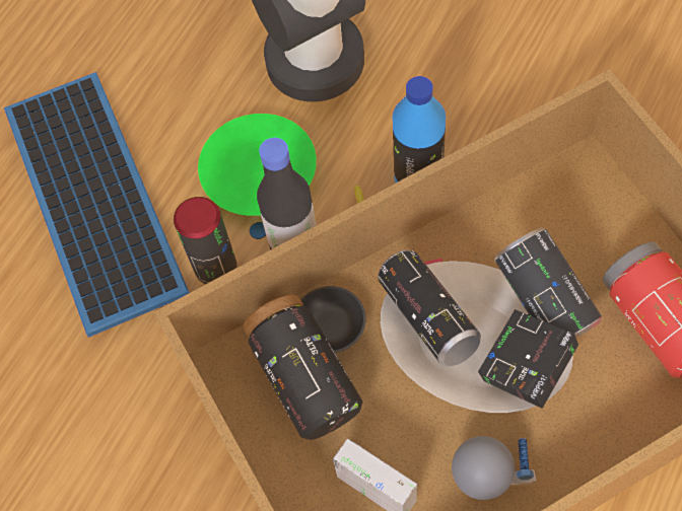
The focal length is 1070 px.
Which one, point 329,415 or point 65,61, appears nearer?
point 329,415

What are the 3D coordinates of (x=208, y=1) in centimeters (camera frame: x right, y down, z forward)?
(-18.5, -35.5, 149.9)

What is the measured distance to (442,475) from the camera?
3.877ft

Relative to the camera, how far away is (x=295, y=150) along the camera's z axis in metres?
1.371

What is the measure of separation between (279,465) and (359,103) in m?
0.491

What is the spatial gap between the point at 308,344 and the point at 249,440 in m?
0.142

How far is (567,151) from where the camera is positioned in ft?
4.443

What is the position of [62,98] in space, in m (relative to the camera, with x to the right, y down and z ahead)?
(-0.368, -0.207, 1.420)

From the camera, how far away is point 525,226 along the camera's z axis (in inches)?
51.62

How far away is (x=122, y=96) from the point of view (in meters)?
1.436

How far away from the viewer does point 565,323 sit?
3.744 ft

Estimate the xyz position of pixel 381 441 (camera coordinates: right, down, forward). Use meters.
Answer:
(0.045, 0.209, 1.203)

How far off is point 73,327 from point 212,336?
0.174 metres

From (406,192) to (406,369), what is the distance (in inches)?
8.35

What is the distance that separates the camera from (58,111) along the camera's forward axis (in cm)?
141.5

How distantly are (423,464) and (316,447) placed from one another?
0.122 meters

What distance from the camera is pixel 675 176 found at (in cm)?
122.6

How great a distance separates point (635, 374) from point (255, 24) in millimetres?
690

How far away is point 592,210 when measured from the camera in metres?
1.315
